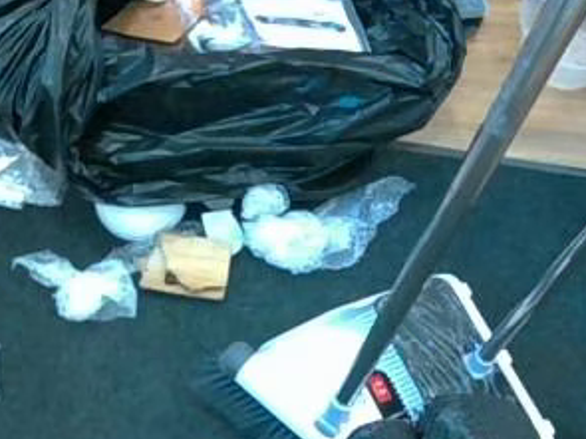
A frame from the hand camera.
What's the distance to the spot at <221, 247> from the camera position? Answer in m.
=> around 0.922 meters
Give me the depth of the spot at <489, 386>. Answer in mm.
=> around 812 millimeters
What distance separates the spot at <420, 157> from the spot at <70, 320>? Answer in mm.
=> around 461 millimeters
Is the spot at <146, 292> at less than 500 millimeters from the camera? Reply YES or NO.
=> NO
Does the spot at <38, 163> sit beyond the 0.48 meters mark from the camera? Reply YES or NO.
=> YES
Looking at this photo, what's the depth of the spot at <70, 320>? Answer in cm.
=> around 87.6 centimeters
